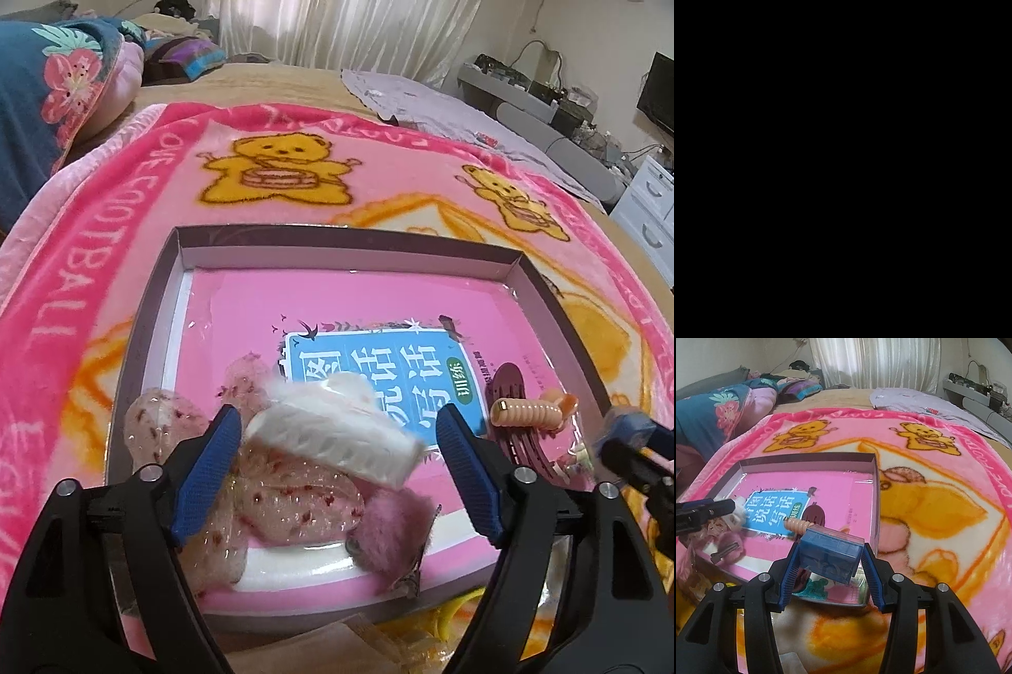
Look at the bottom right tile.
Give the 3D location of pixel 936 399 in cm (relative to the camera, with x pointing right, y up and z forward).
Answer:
(81.2, 90.1, 95.1)

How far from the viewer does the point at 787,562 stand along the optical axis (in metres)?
0.087

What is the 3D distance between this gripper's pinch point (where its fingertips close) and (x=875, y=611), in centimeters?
8.1

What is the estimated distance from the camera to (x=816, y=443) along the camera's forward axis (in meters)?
0.373

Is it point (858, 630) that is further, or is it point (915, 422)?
point (915, 422)

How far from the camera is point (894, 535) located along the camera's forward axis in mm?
192

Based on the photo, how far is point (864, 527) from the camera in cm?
19.9

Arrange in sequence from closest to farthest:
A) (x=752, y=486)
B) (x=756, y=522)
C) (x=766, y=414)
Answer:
(x=756, y=522)
(x=752, y=486)
(x=766, y=414)

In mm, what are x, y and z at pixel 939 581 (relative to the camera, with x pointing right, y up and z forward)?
(111, -84, 142)

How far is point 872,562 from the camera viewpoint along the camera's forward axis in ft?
0.302

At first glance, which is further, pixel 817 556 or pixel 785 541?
pixel 785 541

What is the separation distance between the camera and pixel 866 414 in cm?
50.5

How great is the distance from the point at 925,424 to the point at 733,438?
28.53 inches

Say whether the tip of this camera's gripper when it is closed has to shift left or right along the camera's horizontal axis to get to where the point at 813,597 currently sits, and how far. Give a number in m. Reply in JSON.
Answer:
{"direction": "left", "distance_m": 0.020}

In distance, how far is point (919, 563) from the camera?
0.530ft

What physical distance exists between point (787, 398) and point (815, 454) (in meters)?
1.064

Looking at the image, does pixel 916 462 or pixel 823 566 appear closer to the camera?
pixel 823 566

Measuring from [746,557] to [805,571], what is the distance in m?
0.094

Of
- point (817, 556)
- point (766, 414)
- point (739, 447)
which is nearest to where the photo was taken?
point (817, 556)

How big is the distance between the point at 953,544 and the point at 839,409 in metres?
0.586

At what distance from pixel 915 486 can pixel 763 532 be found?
0.819ft

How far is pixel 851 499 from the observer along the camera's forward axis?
234mm

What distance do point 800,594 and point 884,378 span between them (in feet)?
8.967

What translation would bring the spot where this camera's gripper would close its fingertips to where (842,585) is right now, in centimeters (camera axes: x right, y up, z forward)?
(0.9, -4.4, 2.3)

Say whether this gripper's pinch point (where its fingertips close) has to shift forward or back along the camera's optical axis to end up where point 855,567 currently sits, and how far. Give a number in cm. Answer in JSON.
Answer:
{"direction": "back", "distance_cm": 2.6}

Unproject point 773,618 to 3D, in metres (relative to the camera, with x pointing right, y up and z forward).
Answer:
(-0.072, -0.119, 0.124)

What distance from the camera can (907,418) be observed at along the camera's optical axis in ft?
1.550
